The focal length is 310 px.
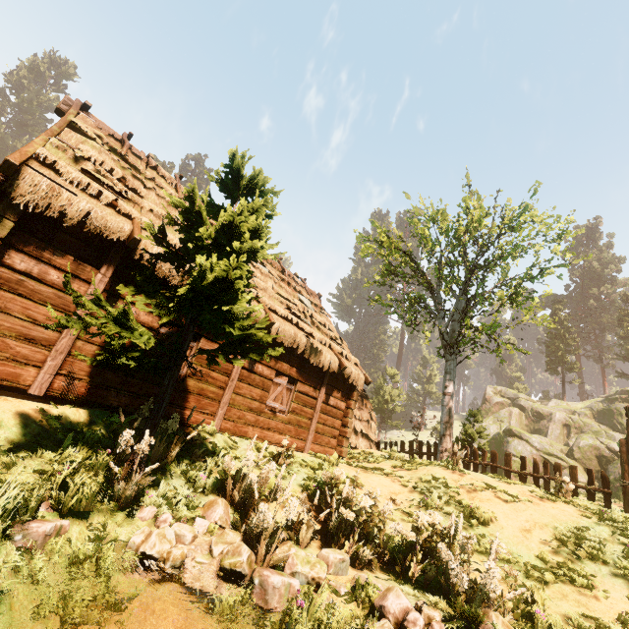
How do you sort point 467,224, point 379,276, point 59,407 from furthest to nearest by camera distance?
point 379,276 → point 467,224 → point 59,407

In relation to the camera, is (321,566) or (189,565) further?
(321,566)

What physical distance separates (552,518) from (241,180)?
10.8 meters

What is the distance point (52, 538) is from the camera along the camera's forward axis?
10.9 ft

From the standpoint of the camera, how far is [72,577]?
10.5 ft

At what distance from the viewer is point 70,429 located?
5039 millimetres

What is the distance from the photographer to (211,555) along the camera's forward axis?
398 cm

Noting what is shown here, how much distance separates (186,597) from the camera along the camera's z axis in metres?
3.51

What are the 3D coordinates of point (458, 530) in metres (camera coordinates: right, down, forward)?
(2.50, 3.74, 5.46)

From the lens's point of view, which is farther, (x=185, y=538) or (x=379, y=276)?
(x=379, y=276)

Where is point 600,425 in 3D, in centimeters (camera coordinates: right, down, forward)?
(3231, 1247, 3547)

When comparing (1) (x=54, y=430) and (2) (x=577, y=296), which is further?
(2) (x=577, y=296)

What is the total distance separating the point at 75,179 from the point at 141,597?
7.15 meters

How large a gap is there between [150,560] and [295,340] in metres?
7.22

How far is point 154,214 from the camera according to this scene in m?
8.38

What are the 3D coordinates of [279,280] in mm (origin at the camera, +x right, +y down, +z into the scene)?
(-1486, -1444, 13391)

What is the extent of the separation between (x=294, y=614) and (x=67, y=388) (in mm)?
5681

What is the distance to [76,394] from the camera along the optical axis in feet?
20.5

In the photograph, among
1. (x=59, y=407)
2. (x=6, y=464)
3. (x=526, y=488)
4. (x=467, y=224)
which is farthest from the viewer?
(x=467, y=224)

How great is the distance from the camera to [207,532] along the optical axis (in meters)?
4.44

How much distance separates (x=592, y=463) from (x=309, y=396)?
31.5 metres

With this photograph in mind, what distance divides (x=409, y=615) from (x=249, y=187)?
704 centimetres

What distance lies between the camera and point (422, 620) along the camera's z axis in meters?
3.34
